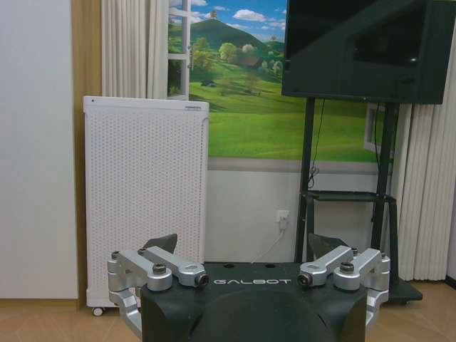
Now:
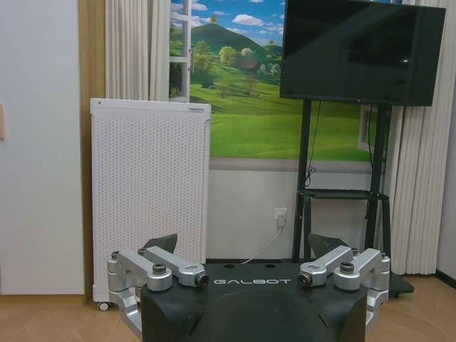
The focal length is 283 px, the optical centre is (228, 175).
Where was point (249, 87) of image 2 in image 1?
[251, 85]
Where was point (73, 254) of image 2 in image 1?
[66, 257]
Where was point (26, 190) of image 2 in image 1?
[18, 191]
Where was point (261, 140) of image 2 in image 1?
[263, 139]
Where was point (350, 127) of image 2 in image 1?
[355, 126]
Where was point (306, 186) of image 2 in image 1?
[309, 187]
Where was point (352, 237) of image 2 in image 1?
[357, 241]
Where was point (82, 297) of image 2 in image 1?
[76, 302]
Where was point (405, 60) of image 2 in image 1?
[413, 59]
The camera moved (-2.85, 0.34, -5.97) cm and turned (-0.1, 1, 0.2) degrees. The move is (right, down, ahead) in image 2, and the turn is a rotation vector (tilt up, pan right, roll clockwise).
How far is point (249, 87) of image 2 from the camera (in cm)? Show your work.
In image 1: (251, 85)
Lens distortion: small
Without the rotation = (251, 85) rotated by (0.1, -1, -0.2) degrees = (246, 84)
Shift in x = 246 - 249 = -3 px, too small to triangulate
Estimated depth ≈ 184.5 cm
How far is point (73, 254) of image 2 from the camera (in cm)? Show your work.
In image 1: (66, 257)
Lens distortion: small
Without the rotation = (66, 257) rotated by (0.1, -1, -0.2) degrees = (60, 258)
Shift in x = 60 - 73 = -13 px
Pixels from centre = 60 - 228 = -168 px
Depth = (focal length * move right - pixels from centre * move ahead) / shift = (283 * (-2.85) - (-168) * (-5.97)) / (-13) = (-806.55 - 1002.96) / (-13) = -1809.51 / (-13) = 139.2 cm
